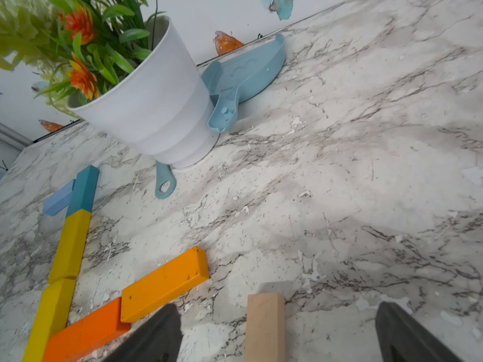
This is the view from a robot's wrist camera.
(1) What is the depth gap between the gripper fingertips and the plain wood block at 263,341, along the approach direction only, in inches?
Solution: 1.1 inches
